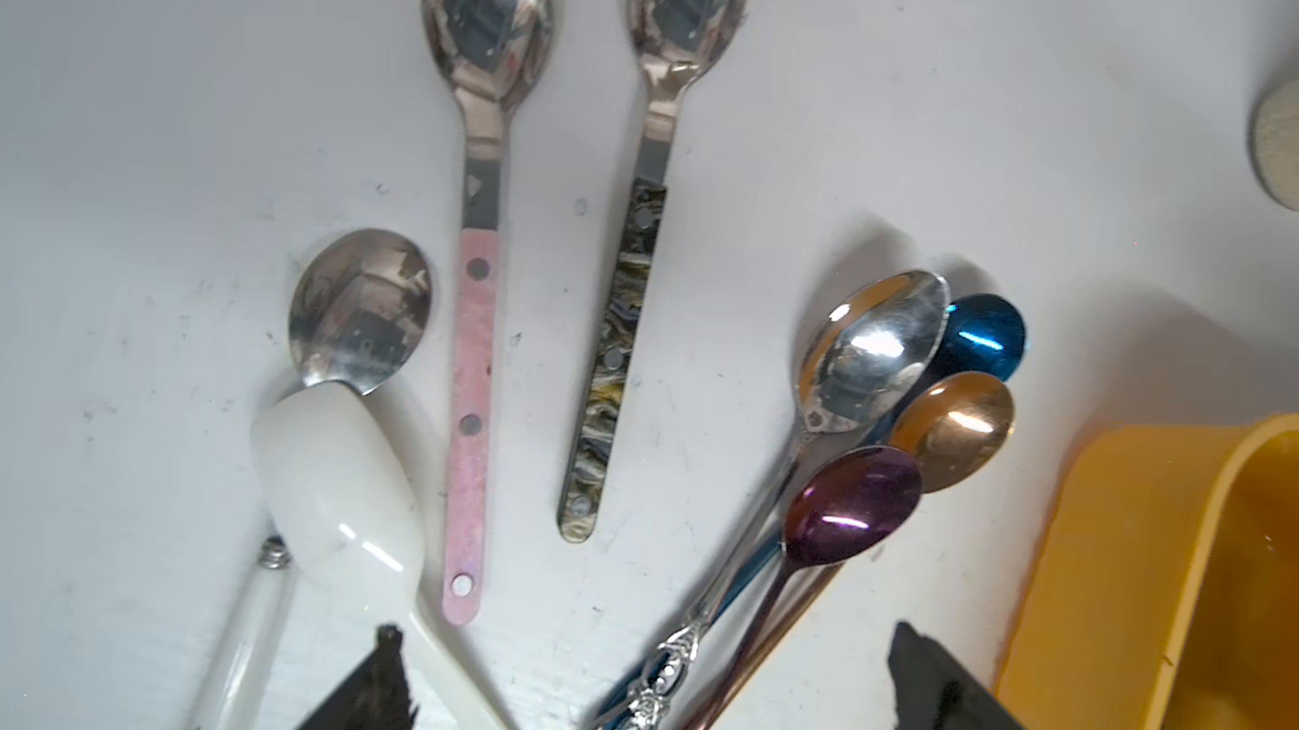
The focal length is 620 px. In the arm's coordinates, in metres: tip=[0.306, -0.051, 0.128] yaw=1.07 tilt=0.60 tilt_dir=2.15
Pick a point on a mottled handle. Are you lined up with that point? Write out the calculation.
Mottled handle: pixel (578, 506)
Spot straight below the gripper: (545, 498)
Error right in the picture ≈ 0.010 m
Error up in the picture ≈ -0.001 m
Picture right, in the arm's axes = (cos(yaw), sin(yaw)) = (cos(1.07), sin(1.07)) = (0.480, 0.877)
Picture up, in the arm's axes = (-sin(yaw), cos(yaw)) = (-0.877, 0.480)
Move = error right * picture right + error up * picture up = 0.010 * (0.480, 0.877) + (-0.001) * (-0.877, 0.480) = (0.006, 0.008) m
New position = tip + move = (0.306, -0.051) + (0.006, 0.008) = (0.312, -0.043) m
Length of the move = sqrt(0.006^2 + 0.008^2) = 0.010 m
Lined up (within 0.02 m)? 0.010 < 0.02, so yes
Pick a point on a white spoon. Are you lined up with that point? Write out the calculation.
White spoon: pixel (340, 499)
Spot straight below the gripper: (545, 498)
Error right in the picture ≈ -0.060 m
Error up in the picture ≈ 0.008 m
Picture right, in the arm's axes = (cos(yaw), sin(yaw)) = (cos(1.07), sin(1.07)) = (0.480, 0.877)
Picture up, in the arm's axes = (-sin(yaw), cos(yaw)) = (-0.877, 0.480)
Move = error right * picture right + error up * picture up = -0.060 * (0.480, 0.877) + 0.008 * (-0.877, 0.480) = (-0.036, -0.049) m
New position = tip + move = (0.306, -0.051) + (-0.036, -0.049) = (0.270, -0.100) m
Length of the move = sqrt((-0.036)^2 + (-0.049)^2) = 0.061 m
Lined up (within 0.02 m)? 0.061 >= 0.02, so no
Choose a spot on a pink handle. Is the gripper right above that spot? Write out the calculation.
Pink handle: pixel (475, 312)
Spot straight below the gripper: (545, 498)
Error right in the picture ≈ -0.024 m
Error up in the picture ≈ 0.059 m
Picture right, in the arm's axes = (cos(yaw), sin(yaw)) = (cos(1.07), sin(1.07)) = (0.480, 0.877)
Picture up, in the arm's axes = (-sin(yaw), cos(yaw)) = (-0.877, 0.480)
Move = error right * picture right + error up * picture up = -0.024 * (0.480, 0.877) + 0.059 * (-0.877, 0.480) = (-0.063, 0.007) m
New position = tip + move = (0.306, -0.051) + (-0.063, 0.007) = (0.243, -0.044) m
Length of the move = sqrt((-0.063)^2 + 0.007^2) = 0.063 m
Lined up (within 0.02 m)? 0.063 >= 0.02, so no
